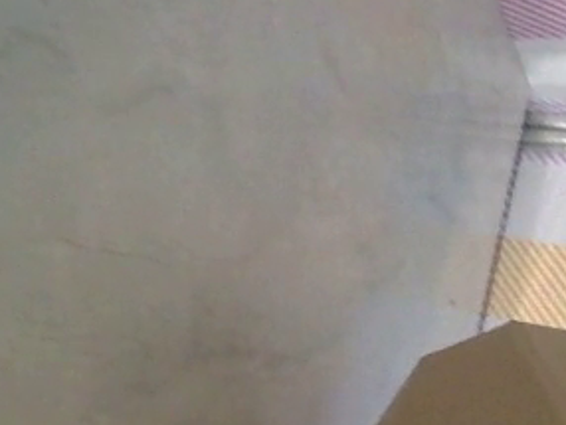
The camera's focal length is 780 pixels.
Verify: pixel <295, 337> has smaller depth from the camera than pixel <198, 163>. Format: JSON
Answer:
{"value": false}
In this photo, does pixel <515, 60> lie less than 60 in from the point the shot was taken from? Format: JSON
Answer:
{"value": true}
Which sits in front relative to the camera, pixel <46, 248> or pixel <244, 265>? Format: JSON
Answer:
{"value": "pixel <46, 248>"}
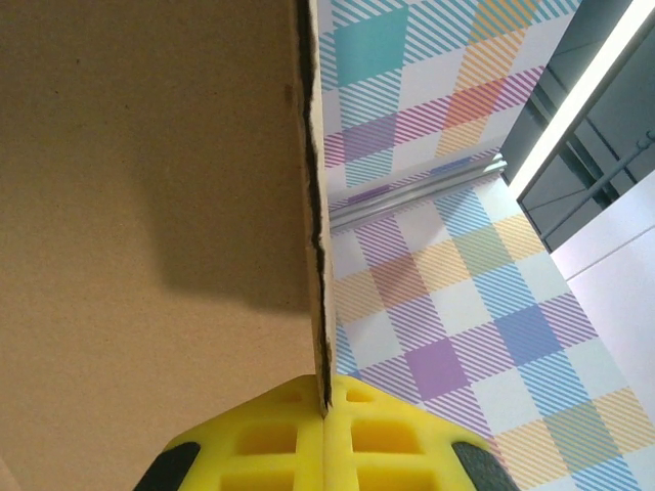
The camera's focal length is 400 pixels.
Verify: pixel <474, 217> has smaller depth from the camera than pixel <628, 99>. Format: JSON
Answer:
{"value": true}
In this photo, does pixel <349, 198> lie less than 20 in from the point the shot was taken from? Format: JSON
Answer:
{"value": false}
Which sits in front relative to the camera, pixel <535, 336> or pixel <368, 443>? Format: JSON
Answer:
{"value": "pixel <368, 443>"}
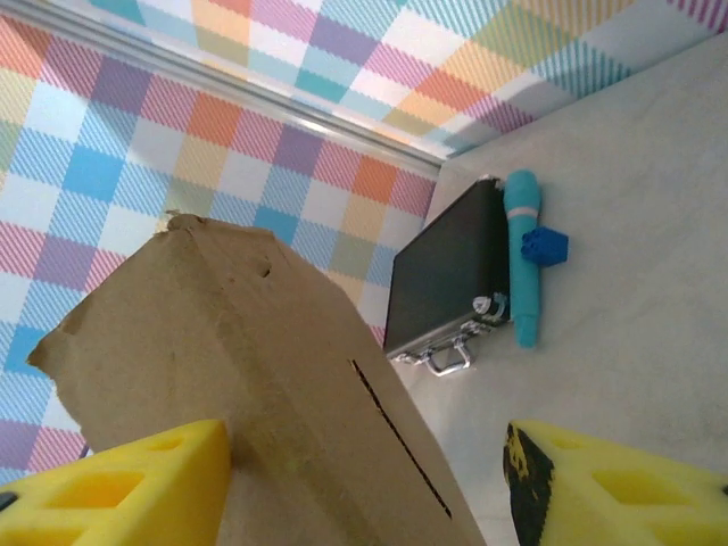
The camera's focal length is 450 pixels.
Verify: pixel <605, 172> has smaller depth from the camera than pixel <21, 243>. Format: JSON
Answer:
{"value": true}
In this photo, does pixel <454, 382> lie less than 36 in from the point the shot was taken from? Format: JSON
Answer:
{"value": true}
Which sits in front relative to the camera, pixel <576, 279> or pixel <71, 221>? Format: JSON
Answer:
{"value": "pixel <576, 279>"}
